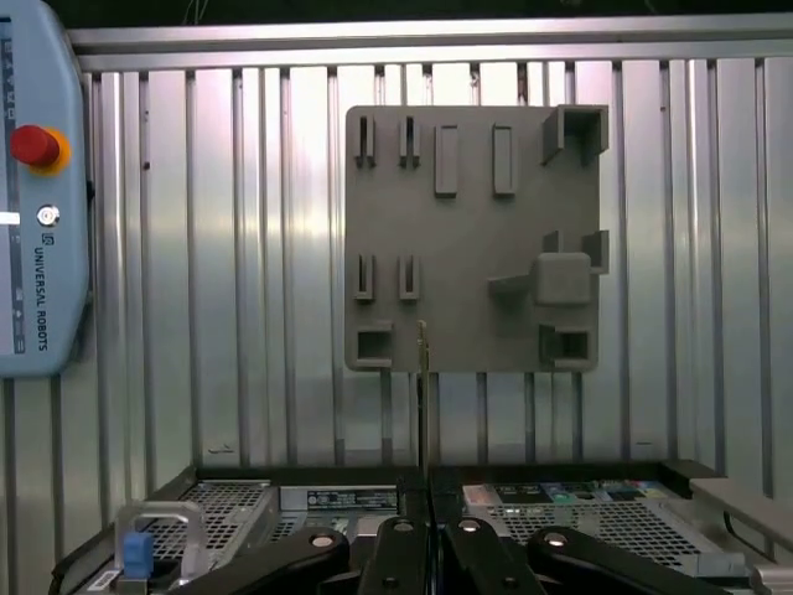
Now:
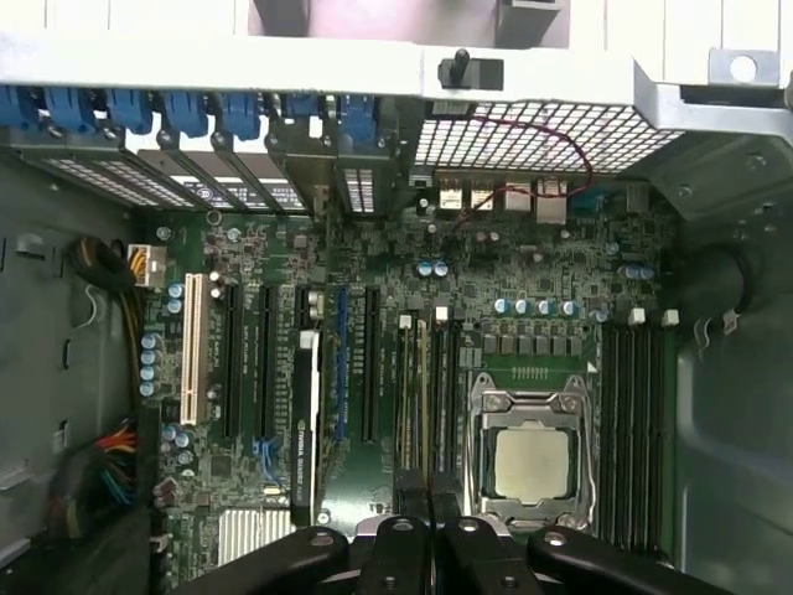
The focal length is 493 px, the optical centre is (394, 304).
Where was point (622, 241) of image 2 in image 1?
hidden
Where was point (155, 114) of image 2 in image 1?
hidden
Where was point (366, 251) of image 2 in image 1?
hidden
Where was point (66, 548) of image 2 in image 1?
out of view
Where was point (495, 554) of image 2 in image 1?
on the gripper
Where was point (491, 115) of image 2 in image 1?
hidden
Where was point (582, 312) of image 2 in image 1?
hidden
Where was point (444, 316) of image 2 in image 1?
out of view
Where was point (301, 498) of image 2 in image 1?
out of view
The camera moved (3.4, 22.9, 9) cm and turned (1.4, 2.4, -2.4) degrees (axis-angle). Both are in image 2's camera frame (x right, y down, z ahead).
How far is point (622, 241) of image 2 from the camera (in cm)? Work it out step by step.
In image 1: hidden, so can't triangulate
Depth: about 30.0 cm
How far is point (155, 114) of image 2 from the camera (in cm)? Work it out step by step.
In image 1: hidden, so can't triangulate
Depth: about 18.1 cm
